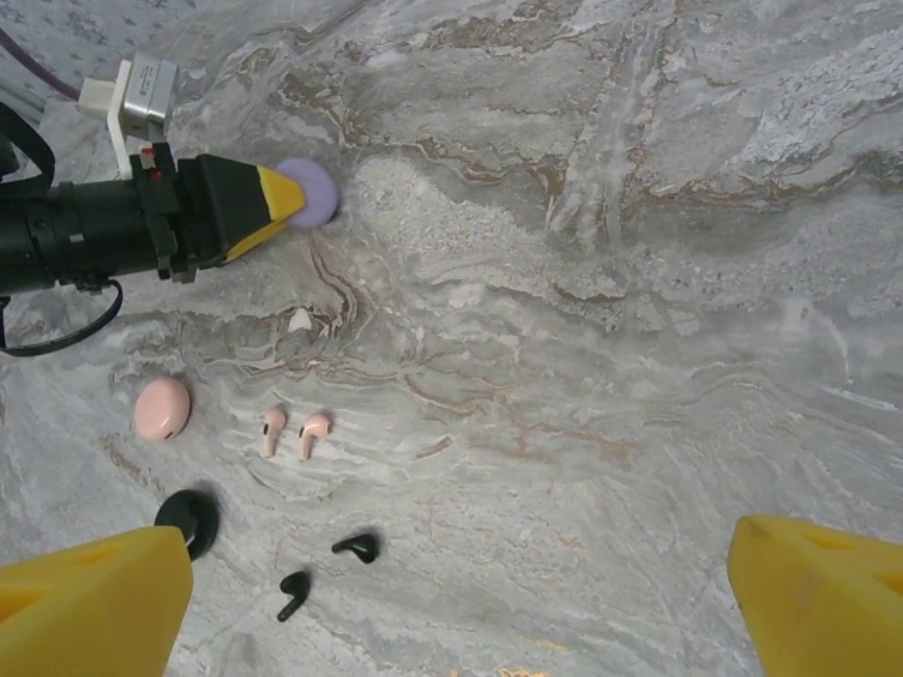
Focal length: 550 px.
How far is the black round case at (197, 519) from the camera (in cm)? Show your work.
Physical size ≈ 4.3 cm
Endpoints: (171, 495), (215, 537)
Size in the image = √((215 − 171)² + (537 − 495)²) = 61 px
Distance = focal length × physical size ÷ size in the image = 550 × 4.3 ÷ 61 = 38.8 cm
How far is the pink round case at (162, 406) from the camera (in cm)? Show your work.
Physical size ≈ 4.8 cm
Endpoints: (162, 377), (162, 440)
Size in the image = 440 − 377 = 63 px
Distance = focal length × physical size ÷ size in the image = 550 × 4.8 ÷ 63 = 41.9 cm
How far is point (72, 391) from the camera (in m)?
0.514
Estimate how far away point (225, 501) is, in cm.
37.9
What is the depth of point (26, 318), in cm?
60.3
